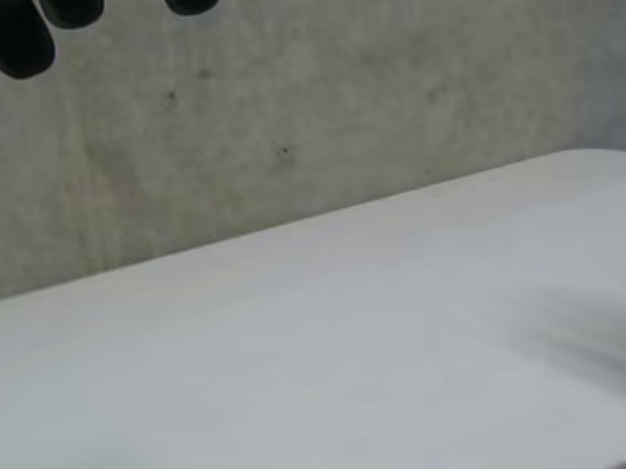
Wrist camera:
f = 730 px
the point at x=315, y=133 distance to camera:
78 centimeters.
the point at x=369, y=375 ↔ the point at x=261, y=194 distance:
38 centimeters.
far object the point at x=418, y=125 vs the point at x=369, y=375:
The point at x=418, y=125.
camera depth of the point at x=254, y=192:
76 centimeters.
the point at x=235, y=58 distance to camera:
72 centimeters.
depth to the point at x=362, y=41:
79 centimeters.
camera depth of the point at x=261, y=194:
76 centimeters.
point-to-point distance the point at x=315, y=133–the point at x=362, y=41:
11 centimeters.
